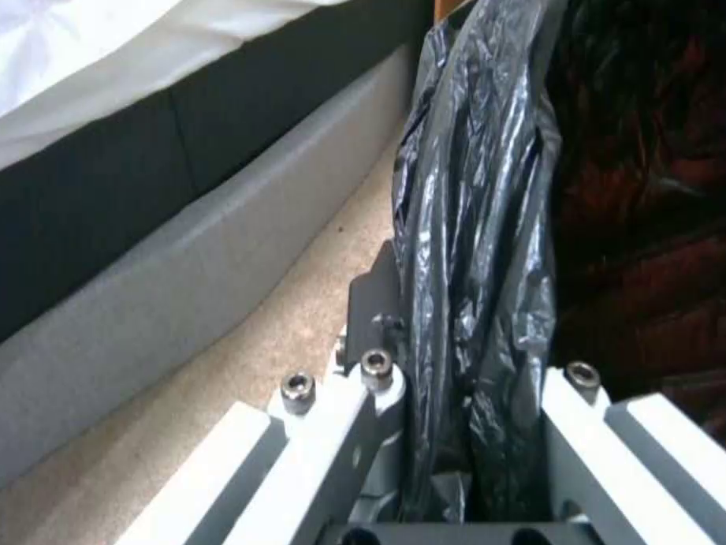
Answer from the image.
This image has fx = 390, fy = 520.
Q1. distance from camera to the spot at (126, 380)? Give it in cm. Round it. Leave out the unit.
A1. 53

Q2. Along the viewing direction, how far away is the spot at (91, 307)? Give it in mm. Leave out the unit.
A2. 449

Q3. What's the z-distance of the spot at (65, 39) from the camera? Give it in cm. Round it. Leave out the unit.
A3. 32

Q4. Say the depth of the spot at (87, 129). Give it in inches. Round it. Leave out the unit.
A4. 15

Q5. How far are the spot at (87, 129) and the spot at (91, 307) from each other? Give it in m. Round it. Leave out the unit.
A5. 0.16

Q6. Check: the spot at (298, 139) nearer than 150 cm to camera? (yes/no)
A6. Yes.

